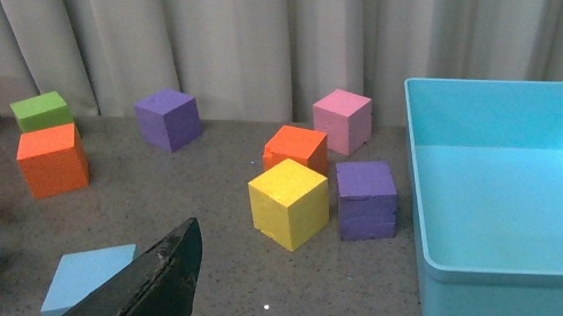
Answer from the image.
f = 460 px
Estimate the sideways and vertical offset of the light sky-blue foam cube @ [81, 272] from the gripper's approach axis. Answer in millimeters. 224mm left and 220mm down.
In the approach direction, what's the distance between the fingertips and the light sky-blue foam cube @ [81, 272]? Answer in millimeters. 187mm.
